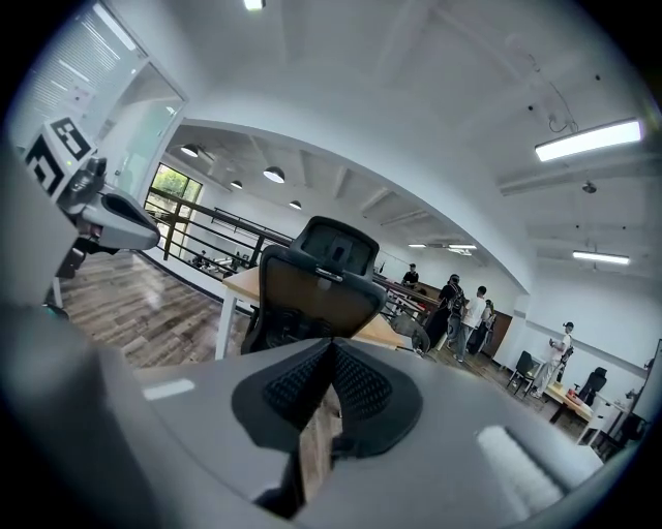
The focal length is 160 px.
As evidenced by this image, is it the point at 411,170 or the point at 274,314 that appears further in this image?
the point at 411,170

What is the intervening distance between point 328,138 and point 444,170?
1612mm

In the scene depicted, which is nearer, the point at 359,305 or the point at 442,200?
the point at 359,305

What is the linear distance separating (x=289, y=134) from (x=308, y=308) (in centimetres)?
193.7

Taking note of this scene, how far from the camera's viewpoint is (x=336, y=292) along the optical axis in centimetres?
59.7

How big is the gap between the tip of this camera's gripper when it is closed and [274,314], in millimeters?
616

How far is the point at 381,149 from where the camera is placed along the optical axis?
1.619m

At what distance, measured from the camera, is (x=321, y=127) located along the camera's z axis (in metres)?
1.525

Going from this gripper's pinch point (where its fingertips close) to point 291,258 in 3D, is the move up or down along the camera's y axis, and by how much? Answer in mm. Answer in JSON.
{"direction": "up", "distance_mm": 67}

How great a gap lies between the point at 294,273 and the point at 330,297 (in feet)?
0.557

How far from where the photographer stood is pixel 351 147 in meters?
1.585

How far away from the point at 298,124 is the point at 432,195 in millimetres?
1899

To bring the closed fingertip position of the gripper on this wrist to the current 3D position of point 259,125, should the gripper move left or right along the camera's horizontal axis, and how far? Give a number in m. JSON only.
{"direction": "left", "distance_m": 0.890}

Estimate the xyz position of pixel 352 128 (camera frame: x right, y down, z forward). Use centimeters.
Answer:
(23.6, -164.8, 156.1)

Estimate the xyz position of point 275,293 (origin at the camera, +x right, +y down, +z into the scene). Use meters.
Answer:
(-0.233, 0.128, 0.606)

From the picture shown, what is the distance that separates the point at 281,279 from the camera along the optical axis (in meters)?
0.583

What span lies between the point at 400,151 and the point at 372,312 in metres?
2.037

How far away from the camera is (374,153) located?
5.308 feet

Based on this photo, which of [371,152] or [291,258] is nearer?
[291,258]

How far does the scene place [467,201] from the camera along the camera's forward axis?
178.9 centimetres

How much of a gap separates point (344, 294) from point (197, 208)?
6.426ft

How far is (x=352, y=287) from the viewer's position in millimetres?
572

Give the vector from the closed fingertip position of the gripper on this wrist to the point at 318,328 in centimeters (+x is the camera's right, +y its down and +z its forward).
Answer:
(-5.9, 23.7, 55.1)

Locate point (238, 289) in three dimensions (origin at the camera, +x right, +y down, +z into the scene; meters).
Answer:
(-0.440, 0.127, 0.657)

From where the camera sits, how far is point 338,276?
541mm
